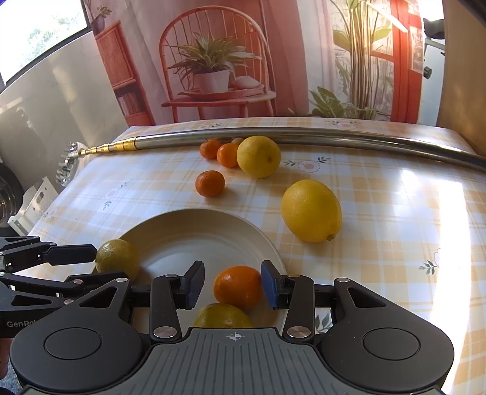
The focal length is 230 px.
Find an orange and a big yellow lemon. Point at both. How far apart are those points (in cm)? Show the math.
Orange: at (227, 152), depth ≈ 30.8 cm
Big yellow lemon: at (309, 207), depth ≈ 18.3 cm
Gap in the image plane ≈ 10.7 cm
Depth gap = 30.8 - 18.3 = 12.5 cm
Total distance = √(gap in the image plane² + depth gap²) = √(10.7² + 12.5²) = 16.5 cm
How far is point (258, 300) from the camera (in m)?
0.139
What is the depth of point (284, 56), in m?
0.564
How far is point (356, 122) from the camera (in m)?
0.378
